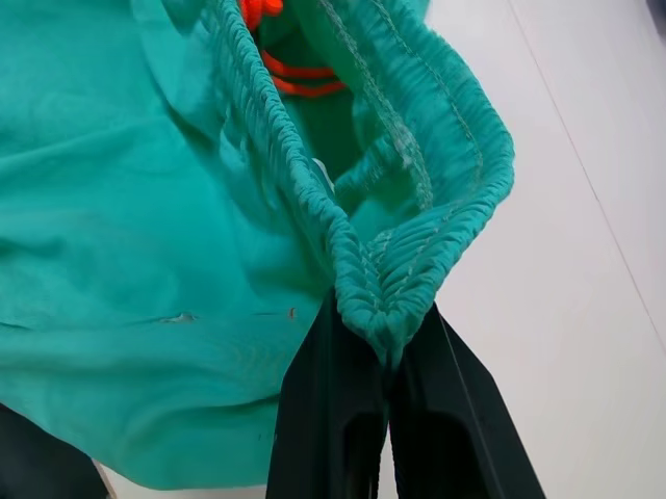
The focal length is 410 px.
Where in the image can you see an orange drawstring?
(291,72)

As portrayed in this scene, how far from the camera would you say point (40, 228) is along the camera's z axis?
149 mm

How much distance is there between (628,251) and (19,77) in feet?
1.444

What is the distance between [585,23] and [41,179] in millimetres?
448

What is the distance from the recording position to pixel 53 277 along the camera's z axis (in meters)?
0.147

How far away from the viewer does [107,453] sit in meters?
0.130

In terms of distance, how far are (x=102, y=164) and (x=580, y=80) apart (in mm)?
387

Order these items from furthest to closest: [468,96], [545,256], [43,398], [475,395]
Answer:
1. [545,256]
2. [43,398]
3. [468,96]
4. [475,395]

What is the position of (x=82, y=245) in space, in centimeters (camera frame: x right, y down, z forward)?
(-9.2, -0.1, 15.2)

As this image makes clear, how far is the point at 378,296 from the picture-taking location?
0.069 m

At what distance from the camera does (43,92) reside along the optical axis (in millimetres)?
167

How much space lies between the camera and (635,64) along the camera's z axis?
401 mm

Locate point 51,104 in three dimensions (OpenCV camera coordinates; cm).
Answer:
(-11.4, -6.0, 16.7)

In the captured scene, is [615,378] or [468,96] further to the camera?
[615,378]

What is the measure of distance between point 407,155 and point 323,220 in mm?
44

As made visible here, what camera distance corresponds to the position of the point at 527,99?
32.4 cm

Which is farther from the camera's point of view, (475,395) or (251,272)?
(251,272)

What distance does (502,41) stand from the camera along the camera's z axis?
1.050ft
